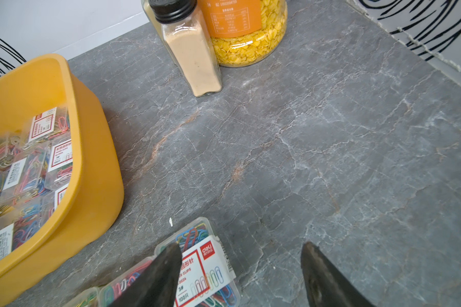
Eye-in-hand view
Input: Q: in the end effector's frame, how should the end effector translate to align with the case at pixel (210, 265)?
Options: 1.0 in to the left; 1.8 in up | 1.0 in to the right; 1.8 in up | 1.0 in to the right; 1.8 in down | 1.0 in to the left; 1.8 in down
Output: 1.0 in to the left; 1.8 in down
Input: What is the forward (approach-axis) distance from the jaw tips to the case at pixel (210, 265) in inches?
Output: 0.8 in
